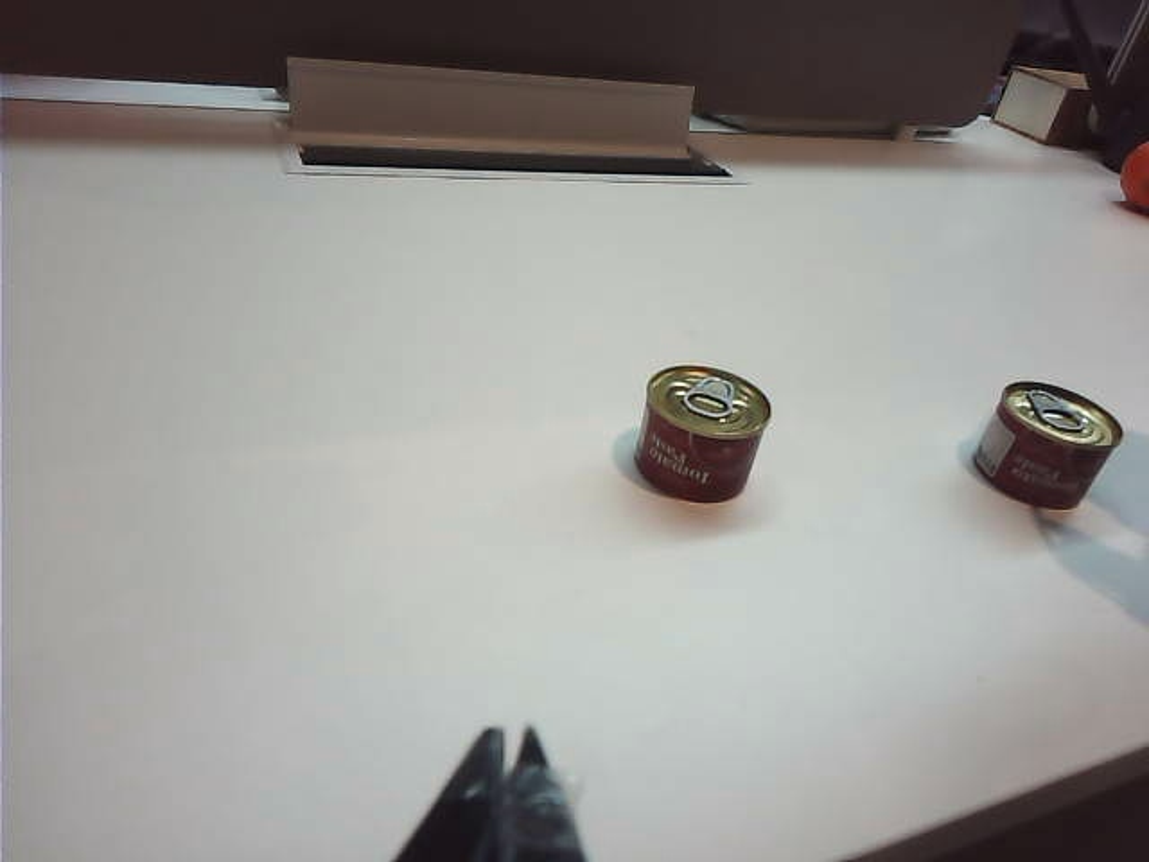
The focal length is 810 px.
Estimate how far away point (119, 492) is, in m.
0.307
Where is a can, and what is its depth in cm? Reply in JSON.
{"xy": [704, 421], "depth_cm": 33.5}
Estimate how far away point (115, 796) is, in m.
0.215
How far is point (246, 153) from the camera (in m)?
0.621
